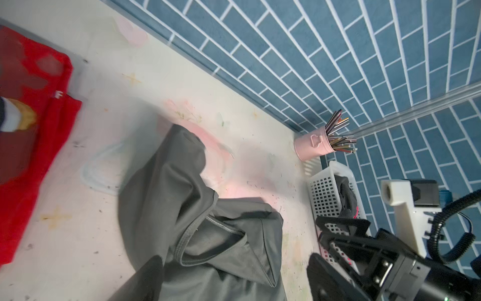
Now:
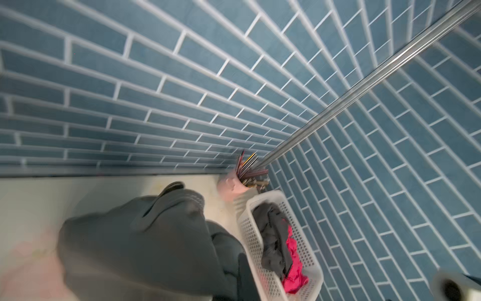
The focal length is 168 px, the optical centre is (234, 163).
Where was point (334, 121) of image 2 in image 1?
[451, 111]
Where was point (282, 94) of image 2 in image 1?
[424, 50]
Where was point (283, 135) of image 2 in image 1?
[375, 113]
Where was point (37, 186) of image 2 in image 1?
[179, 62]
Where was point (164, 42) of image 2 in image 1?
out of view
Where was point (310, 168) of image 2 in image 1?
[395, 156]
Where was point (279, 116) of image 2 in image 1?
[395, 82]
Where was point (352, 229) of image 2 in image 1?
hidden
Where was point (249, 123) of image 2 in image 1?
[363, 79]
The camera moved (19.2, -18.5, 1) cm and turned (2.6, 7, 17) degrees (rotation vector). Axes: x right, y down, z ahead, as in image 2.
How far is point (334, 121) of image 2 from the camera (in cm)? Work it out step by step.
Match in image 1: (451, 111)
Lens distortion: small
Corrected for the turn = (451, 111) rotated by (-2.6, -7, -17) degrees = (381, 75)
Shift in x = 381 - 334 = 47 px
Pixels from centre = 381 - 234 = 147 px
Depth = (focal length * move right - pixels from centre * move ahead) / shift = (168 * 19.2 - 147 * 1) / 47 = (3225.6 - 147) / 47 = 3078.6 / 47 = 65.5 cm
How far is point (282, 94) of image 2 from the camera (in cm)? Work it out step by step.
Match in image 1: (424, 50)
Lens distortion: small, but non-square pixels can throw off triangulation
Depth: about 48.0 cm
